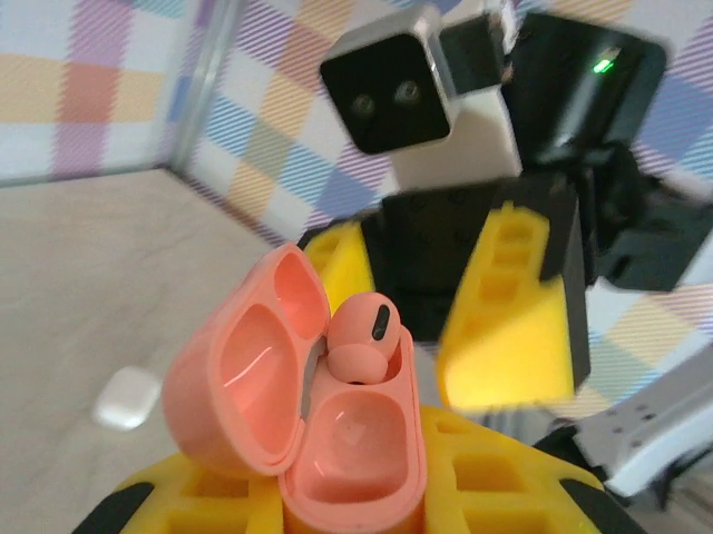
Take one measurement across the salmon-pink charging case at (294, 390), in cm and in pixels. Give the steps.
Actual size ≈ 3.9 cm
Endpoints: (205, 323), (424, 489)
Apparent size = √((424 − 205)² + (489 − 323)²) = 275 px
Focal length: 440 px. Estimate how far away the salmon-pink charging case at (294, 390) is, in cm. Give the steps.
Distance from the camera = focal length × actual size / apparent size = 440 × 3.9 / 275 = 6.2 cm
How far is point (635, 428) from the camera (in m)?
0.391
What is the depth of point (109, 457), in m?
0.360
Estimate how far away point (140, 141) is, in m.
0.774
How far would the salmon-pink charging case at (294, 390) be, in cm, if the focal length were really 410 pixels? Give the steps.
Distance from the camera = focal length × actual size / apparent size = 410 × 3.9 / 275 = 5.8 cm
